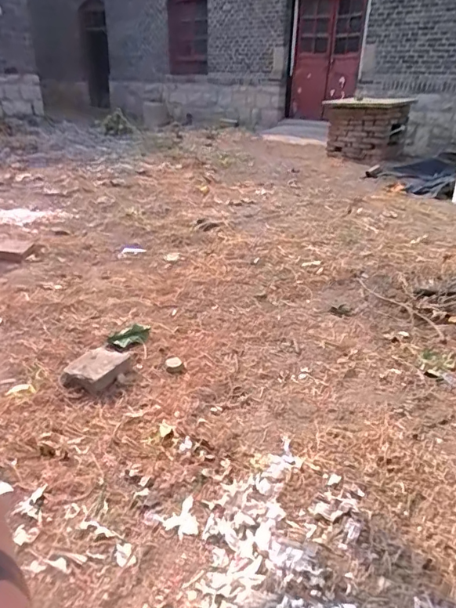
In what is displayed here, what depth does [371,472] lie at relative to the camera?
3.474 ft

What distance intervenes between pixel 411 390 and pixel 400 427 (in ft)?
0.643

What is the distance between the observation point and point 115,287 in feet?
6.252

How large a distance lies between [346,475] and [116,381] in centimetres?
67.9

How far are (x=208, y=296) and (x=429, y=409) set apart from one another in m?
0.939

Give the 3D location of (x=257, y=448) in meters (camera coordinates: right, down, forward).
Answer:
(0.072, 0.353, 1.125)

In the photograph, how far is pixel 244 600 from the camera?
77.9cm

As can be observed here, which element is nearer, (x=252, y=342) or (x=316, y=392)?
(x=316, y=392)

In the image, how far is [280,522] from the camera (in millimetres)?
933

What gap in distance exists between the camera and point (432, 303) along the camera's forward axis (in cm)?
174.2

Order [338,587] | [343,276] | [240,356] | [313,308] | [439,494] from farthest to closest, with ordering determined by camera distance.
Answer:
[343,276] → [313,308] → [240,356] → [439,494] → [338,587]

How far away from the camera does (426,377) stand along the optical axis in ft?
4.590

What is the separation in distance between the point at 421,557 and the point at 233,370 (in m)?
0.713

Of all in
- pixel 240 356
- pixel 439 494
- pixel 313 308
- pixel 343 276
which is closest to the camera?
pixel 439 494

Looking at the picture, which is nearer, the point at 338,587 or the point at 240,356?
the point at 338,587

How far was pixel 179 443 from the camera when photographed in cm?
110.8

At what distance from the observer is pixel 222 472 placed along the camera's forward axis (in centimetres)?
104.4

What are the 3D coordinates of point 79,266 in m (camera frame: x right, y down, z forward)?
(-0.695, -0.174, 2.167)

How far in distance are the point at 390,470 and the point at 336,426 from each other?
6.78 inches

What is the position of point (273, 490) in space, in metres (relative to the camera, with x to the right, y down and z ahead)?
(0.099, 0.409, 1.009)

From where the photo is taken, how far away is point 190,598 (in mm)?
801

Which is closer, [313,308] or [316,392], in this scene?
[316,392]

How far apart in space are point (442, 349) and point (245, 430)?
0.769m
